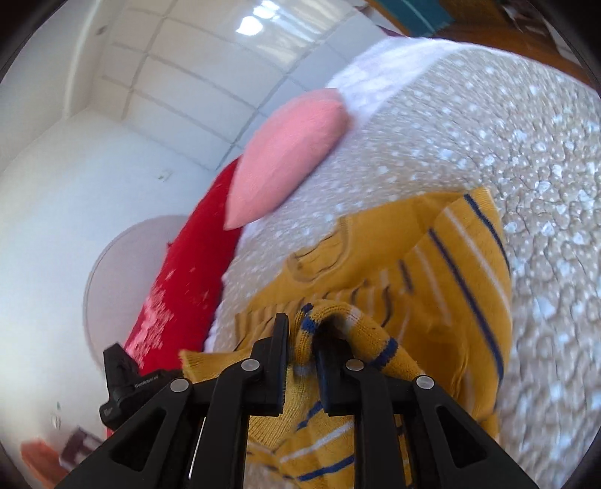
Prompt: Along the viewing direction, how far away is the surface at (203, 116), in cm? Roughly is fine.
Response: 172 cm

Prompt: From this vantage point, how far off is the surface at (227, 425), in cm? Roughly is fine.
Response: 5 cm

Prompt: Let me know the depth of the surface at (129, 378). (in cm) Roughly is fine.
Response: 21 cm

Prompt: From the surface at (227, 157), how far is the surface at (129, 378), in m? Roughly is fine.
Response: 2.28 m

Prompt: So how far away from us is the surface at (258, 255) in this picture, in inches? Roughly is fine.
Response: 20 in

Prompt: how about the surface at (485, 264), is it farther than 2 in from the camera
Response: yep

